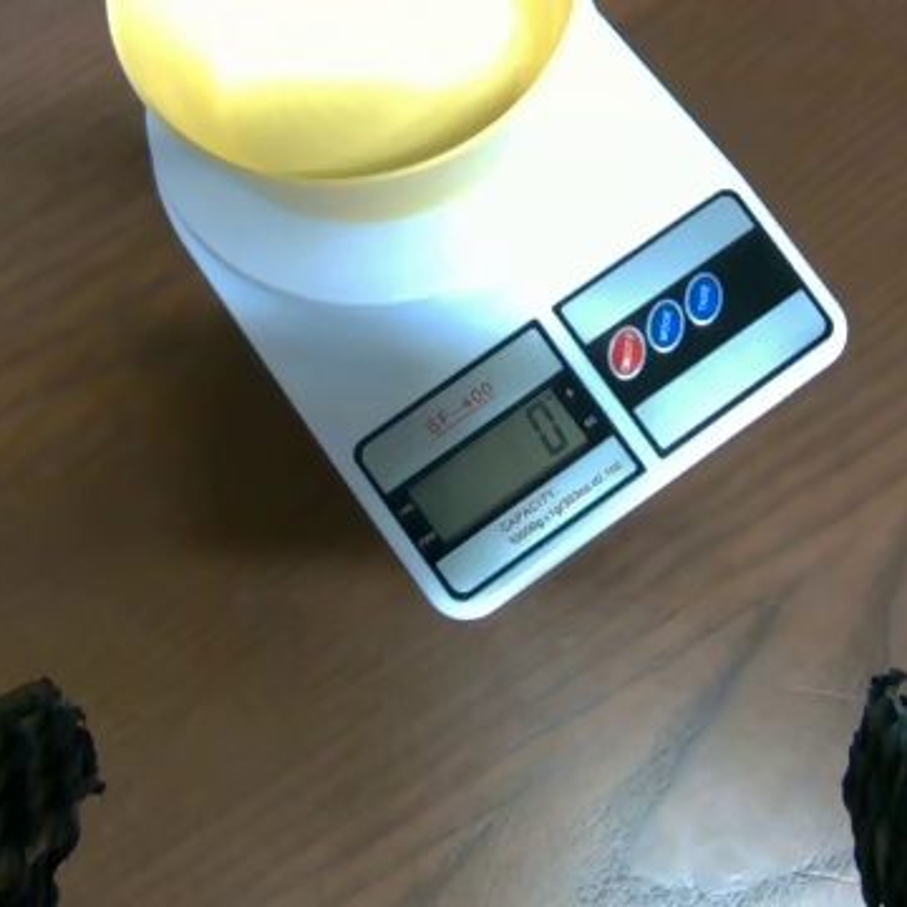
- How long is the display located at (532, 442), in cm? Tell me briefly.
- My estimate is 5.2 cm.
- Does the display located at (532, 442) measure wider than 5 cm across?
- No.
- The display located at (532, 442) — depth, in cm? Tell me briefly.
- About 24.0 cm from the camera.
